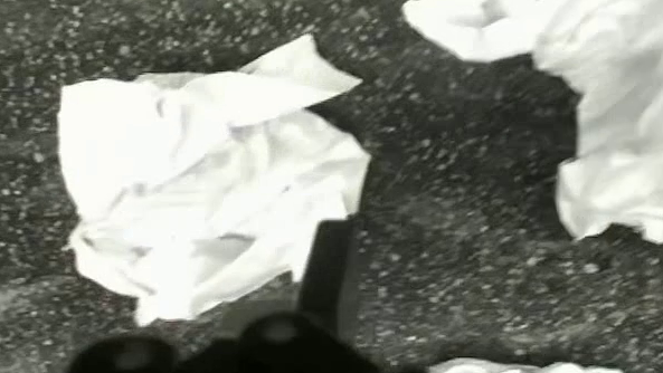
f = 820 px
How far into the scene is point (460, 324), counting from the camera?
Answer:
14.0 inches
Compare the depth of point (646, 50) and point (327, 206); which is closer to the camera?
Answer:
Point (646, 50)
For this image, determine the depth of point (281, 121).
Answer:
11.9 inches
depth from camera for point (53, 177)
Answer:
14.2 inches
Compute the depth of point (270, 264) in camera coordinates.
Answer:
11.9 inches
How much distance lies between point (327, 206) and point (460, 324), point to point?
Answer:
3.6 inches
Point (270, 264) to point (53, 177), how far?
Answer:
4.5 inches
